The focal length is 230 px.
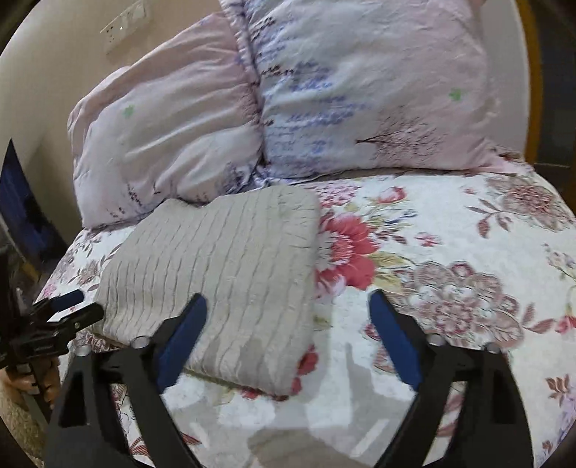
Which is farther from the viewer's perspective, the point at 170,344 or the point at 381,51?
the point at 381,51

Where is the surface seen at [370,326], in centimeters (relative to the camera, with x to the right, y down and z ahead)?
(6.7, 7.4, 16.6)

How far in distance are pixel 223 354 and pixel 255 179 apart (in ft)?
0.947

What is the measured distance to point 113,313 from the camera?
0.184m

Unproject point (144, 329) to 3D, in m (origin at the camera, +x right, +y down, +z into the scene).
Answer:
(-0.131, 0.087, 0.165)

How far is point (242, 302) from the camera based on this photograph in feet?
0.548

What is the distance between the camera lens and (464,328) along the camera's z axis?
0.444ft

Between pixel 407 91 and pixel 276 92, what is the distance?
0.631ft

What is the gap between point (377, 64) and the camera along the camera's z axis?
0.230m

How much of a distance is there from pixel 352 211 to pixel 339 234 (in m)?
0.048

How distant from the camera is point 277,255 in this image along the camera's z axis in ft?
0.626

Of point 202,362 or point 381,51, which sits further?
point 381,51

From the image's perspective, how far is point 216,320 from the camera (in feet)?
0.533

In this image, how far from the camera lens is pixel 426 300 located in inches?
6.60

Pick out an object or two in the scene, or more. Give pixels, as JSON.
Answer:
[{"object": "folded grey cable-knit sweater", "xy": [223, 273]}, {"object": "wall socket", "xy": [123, 22]}]

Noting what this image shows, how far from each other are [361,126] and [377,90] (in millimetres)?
61

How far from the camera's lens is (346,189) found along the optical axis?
322 mm

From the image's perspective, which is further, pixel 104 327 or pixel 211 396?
pixel 104 327
